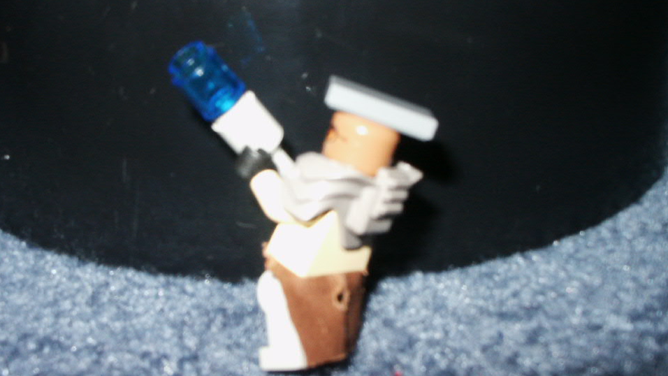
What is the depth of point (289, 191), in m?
0.127
